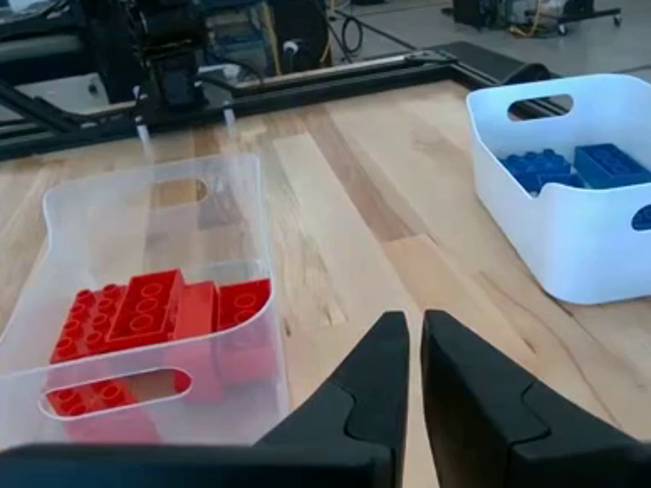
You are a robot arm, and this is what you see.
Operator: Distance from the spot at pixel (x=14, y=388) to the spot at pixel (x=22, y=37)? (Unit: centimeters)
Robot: 105.2 centimeters
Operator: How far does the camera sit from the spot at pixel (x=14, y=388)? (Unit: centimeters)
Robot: 21.3 centimeters
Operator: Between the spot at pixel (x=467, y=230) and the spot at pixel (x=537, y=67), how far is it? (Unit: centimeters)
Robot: 33.6 centimeters
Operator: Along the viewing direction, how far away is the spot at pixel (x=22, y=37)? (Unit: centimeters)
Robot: 105.3 centimeters
